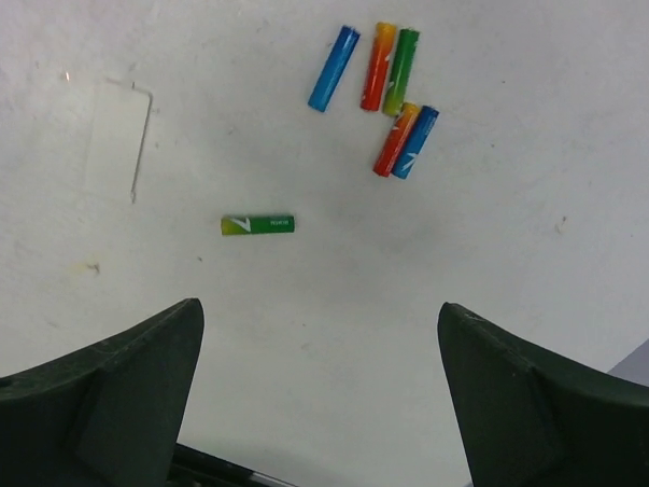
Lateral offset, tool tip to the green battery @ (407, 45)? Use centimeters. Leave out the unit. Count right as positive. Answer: 4.4
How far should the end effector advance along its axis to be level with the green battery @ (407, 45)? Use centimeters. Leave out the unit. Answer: 14.1
